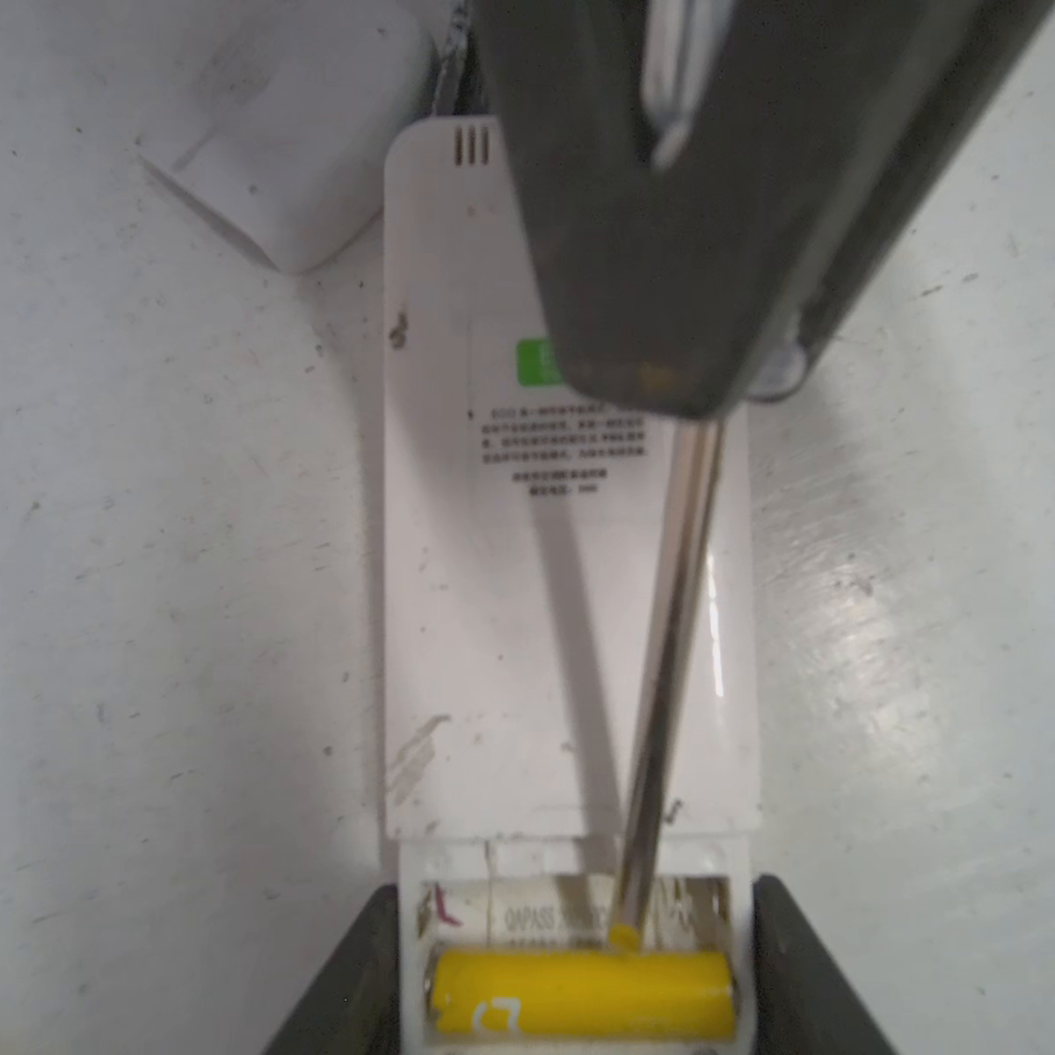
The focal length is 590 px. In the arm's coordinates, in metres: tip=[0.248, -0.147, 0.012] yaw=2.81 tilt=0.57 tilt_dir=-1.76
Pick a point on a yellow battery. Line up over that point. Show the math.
Yellow battery: at (497, 991)
Where the gripper would land: (549, 913)
Gap right in the image ≈ -0.005 m
Gap up in the image ≈ -0.002 m
Image right, in the arm's axes = (cos(yaw), sin(yaw)) = (cos(2.81), sin(2.81)) = (-0.946, 0.326)
Image up, in the arm's axes = (-sin(yaw), cos(yaw)) = (-0.326, -0.946)
Move = gap right * image right + gap up * image up = -0.005 * (-0.946, 0.326) + (-0.002) * (-0.326, -0.946) = (0.005, 0.000) m
Goal = tip + move = (0.248, -0.147) + (0.005, 0.000) = (0.253, -0.147) m
Length of the move = sqrt(0.005^2 + 0.000^2) = 0.005 m
Lined up before the move (within 0.02 m)? 0.005 < 0.02, so yes
